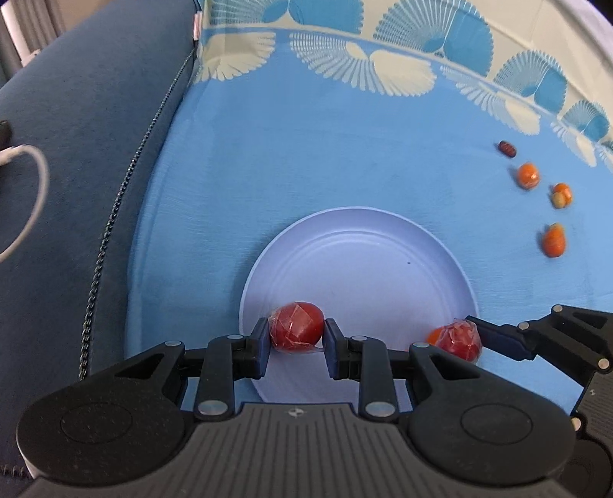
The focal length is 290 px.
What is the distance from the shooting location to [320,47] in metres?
0.406

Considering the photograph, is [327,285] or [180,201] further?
[180,201]

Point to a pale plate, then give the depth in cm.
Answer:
[363,248], 24.8 cm

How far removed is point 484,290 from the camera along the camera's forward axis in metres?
0.247

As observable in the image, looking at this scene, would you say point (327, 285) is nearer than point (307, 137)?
Yes

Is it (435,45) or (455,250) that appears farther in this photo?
(435,45)

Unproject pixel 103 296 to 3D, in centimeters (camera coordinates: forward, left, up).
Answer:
(18.0, 15.0, -3.1)

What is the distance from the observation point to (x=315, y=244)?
24.3 centimetres

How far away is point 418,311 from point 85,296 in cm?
26.8

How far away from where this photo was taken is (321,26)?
38.6cm

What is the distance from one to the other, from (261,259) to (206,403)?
0.526 ft

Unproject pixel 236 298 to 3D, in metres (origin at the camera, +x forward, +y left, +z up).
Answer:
(0.224, 0.050, -0.035)

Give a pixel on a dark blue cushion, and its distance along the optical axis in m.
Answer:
(96,153), 0.176 m

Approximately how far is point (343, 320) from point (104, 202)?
0.221 metres

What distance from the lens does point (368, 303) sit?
23.1cm

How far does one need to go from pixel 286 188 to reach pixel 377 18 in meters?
0.402

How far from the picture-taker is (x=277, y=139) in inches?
12.26

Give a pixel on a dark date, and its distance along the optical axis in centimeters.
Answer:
(507, 149), 33.9 centimeters

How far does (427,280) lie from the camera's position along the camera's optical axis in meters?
0.242

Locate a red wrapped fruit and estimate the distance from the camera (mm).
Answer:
[296, 326], 138 mm

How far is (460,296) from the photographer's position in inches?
8.88
